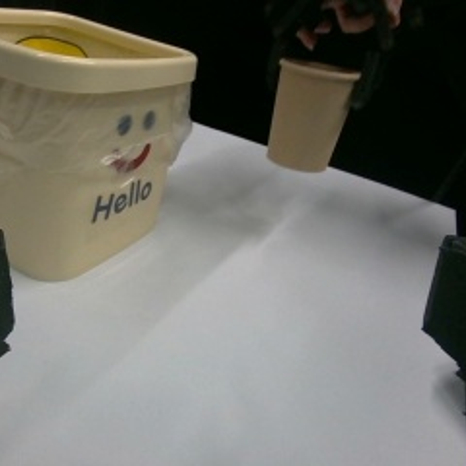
How far away from the viewer does the tan paper cup located at <313, 90> sit, in cm? Just the number. -> 31.5
10 centimetres wide hole, the tan paper cup located at <313, 90> pass or not -> Yes
How long is the tan paper cup located at <313, 90> please, in cm? Just the number. -> 8.0
